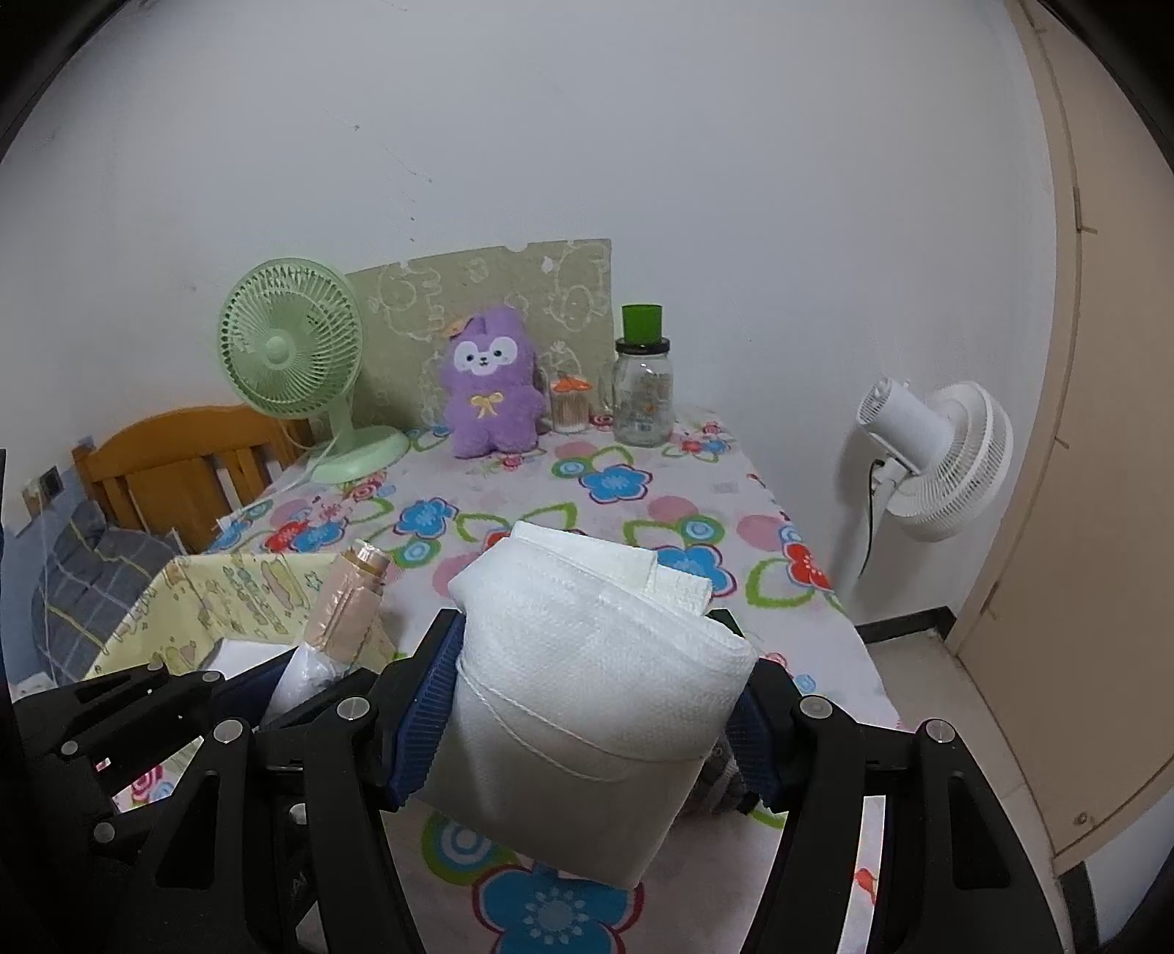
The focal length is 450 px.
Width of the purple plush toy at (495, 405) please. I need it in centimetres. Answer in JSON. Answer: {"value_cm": 12.5}
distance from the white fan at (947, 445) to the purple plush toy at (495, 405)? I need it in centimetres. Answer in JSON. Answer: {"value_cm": 69.7}
